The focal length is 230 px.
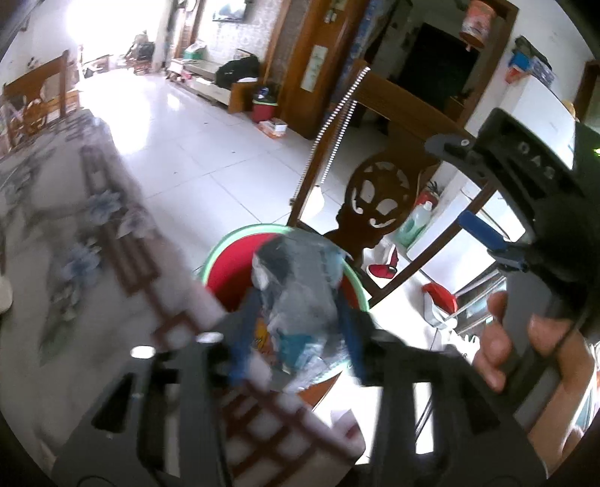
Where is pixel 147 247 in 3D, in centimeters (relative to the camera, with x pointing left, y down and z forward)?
(15.9, 1.2, 20.7)

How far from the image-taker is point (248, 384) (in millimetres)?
155

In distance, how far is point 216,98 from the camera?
2174 millimetres

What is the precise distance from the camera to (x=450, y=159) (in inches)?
4.42

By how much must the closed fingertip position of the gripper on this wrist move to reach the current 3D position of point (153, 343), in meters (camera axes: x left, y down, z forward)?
(0.122, 0.057, 0.020)

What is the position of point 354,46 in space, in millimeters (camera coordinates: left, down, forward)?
(-520, -1756, 1564)

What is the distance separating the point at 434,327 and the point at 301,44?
249.5 centimetres

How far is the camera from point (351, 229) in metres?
0.58

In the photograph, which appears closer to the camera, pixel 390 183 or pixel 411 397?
pixel 411 397

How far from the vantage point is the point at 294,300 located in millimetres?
103

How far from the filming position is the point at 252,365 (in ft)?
0.56

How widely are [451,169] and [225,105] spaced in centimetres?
240.8

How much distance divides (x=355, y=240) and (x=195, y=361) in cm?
55.8

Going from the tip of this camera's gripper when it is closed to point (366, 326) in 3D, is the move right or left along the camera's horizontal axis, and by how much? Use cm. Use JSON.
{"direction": "right", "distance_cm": 2.8}

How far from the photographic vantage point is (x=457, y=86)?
2232 mm

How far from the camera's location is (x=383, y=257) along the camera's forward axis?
1.39 metres

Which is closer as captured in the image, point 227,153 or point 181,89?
point 227,153

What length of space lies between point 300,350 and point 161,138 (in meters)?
2.12

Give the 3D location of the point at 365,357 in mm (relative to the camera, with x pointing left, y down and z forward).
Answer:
(-24, 44, 72)

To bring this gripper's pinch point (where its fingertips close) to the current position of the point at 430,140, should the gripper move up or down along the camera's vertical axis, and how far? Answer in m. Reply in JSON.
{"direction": "up", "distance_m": 0.099}

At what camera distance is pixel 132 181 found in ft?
0.87

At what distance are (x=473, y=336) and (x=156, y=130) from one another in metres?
3.02

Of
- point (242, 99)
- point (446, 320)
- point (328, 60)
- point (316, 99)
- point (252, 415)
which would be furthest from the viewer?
point (242, 99)

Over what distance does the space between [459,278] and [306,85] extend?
2.13m

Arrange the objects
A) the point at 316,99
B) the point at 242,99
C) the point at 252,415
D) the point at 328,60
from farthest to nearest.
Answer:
the point at 242,99
the point at 316,99
the point at 328,60
the point at 252,415

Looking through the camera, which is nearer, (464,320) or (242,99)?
(464,320)

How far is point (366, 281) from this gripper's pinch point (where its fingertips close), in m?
0.53
